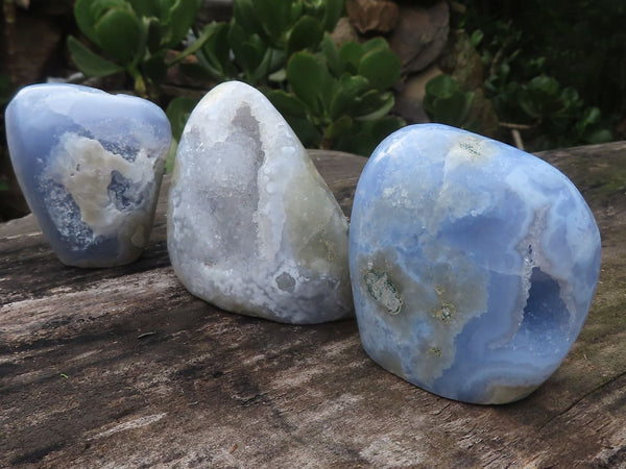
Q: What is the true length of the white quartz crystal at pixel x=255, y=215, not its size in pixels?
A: ~89mm
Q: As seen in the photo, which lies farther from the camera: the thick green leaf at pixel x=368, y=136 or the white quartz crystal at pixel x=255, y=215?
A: the thick green leaf
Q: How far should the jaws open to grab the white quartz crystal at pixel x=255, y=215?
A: ~61mm
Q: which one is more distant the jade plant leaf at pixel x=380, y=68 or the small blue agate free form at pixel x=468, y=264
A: the jade plant leaf
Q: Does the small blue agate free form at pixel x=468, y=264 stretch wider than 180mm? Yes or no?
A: no
